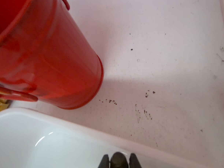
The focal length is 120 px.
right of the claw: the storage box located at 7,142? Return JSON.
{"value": false}
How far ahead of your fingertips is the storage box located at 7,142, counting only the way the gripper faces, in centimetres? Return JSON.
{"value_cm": 3.4}
